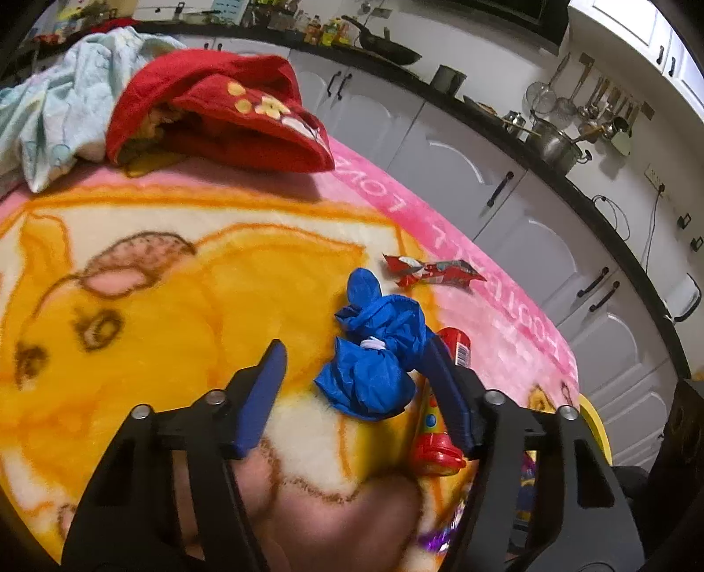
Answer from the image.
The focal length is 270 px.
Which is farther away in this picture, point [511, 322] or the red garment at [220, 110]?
Point [511, 322].
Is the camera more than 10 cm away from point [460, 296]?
Yep.
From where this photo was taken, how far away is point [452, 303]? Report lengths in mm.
234 mm.
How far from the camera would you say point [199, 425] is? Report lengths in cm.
6 cm.
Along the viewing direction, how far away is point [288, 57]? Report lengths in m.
1.01 m.
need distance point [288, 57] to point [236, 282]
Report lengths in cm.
144 cm.
